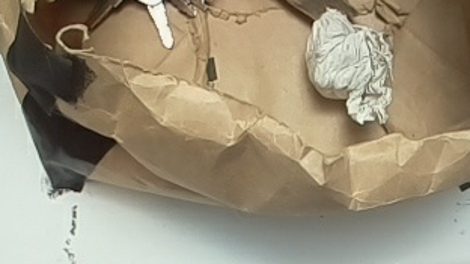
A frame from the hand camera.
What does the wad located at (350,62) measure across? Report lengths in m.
around 0.045 m

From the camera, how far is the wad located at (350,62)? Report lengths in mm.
around 259 mm

